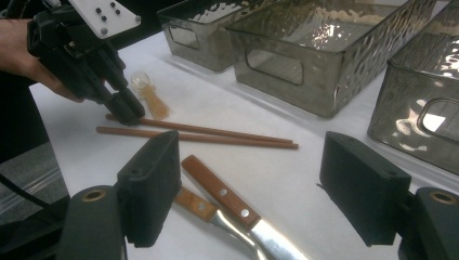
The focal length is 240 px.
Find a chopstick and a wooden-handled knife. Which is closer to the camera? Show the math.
Chopstick: pixel (128, 132), depth ≈ 29.0 cm
Wooden-handled knife: pixel (279, 246), depth ≈ 15.9 cm
Comparison: 15.9 < 29.0
Closer: wooden-handled knife
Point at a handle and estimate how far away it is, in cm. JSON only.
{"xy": [244, 213], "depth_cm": 17.3}
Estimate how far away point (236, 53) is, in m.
0.302
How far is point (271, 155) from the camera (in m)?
0.231
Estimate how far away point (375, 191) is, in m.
0.069
